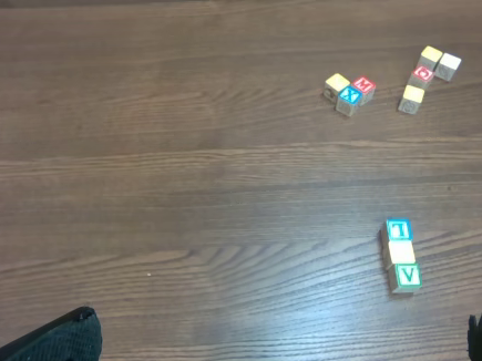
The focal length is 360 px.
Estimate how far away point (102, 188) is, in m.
0.519
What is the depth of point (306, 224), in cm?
50.2
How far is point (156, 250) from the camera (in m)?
0.478
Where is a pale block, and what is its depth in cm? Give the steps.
Location: (336, 83)
Opposite edges: (326, 97), (343, 76)
Span in pixels = sqrt((343 - 326)^2 + (97 - 76)^2) = 27 px
Actual span ≈ 4.2 cm
Depth = focal length * actual span / span in pixels = 360 * 4.2 / 27 = 56.0 cm
